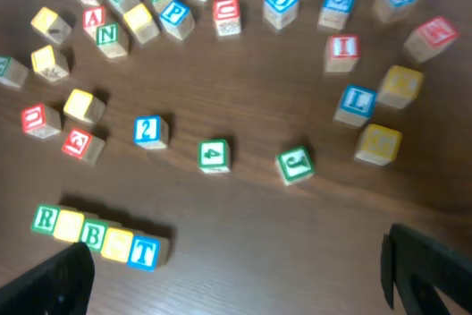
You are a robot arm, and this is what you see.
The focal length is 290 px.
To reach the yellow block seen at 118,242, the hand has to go left.
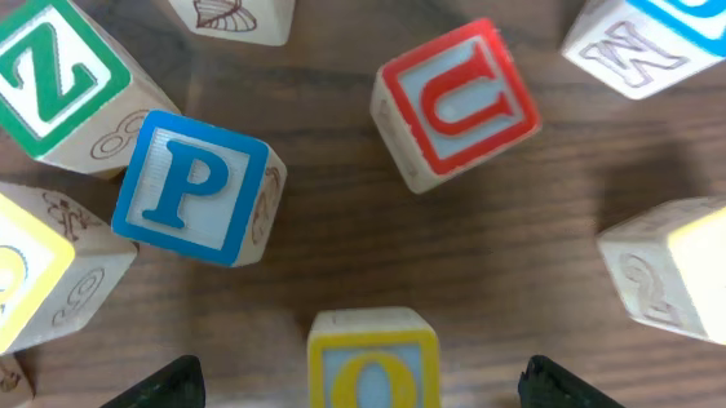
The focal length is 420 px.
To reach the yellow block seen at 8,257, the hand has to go left.
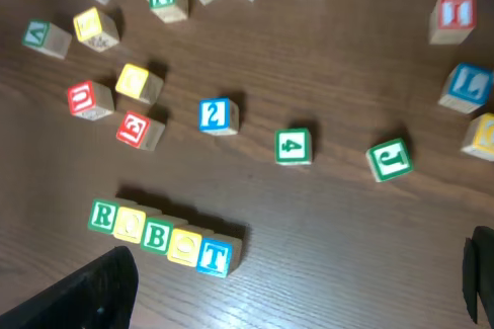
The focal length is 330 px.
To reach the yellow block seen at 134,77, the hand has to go left.
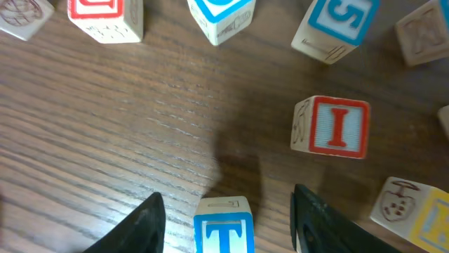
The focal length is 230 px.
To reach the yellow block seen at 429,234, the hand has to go right.
